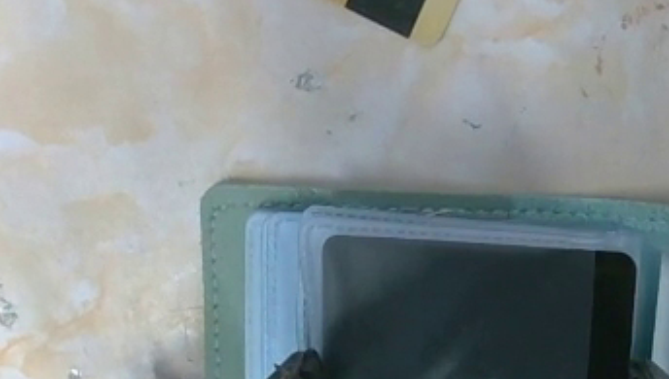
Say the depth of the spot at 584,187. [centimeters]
about 15.0 centimeters
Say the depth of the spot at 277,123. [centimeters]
about 16.3 centimeters
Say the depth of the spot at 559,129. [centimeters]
about 14.9 centimeters
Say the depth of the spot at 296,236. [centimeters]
about 16.1 centimeters
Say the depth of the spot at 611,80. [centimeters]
about 14.6 centimeters
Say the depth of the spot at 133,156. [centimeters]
about 17.1 centimeters
